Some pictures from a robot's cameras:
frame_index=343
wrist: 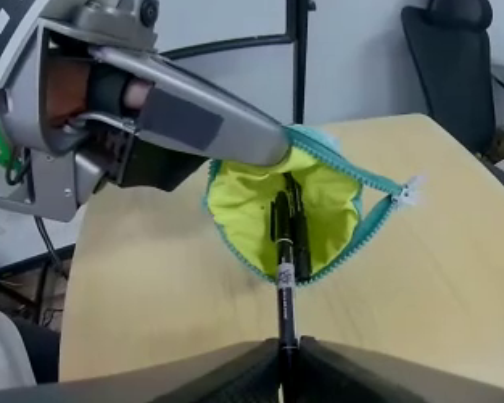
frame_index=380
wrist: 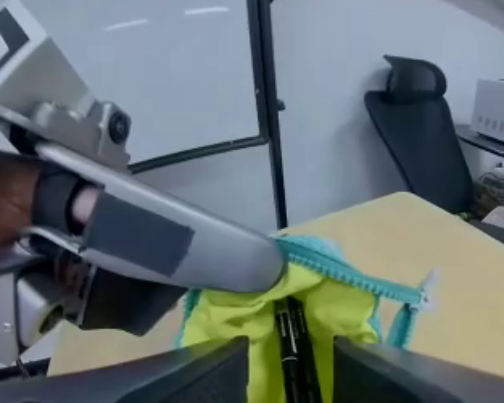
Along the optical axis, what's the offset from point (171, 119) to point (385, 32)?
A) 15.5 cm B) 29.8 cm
B
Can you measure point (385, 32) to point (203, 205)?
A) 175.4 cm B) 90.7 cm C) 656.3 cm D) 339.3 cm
B
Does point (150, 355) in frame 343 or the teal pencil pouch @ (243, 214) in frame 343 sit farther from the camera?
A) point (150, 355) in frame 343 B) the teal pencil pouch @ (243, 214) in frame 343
A
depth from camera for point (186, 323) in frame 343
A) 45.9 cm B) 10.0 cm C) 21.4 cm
C
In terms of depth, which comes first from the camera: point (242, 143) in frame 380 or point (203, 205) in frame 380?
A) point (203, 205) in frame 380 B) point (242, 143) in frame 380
B
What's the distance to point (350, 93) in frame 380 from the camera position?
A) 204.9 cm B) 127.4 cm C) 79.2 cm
C
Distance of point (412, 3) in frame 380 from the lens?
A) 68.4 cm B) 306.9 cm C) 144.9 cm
A
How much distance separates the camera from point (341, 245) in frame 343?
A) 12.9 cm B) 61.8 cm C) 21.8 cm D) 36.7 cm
A
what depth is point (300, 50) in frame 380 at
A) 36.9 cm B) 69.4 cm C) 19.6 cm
B
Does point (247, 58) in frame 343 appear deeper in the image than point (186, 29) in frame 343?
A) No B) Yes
B
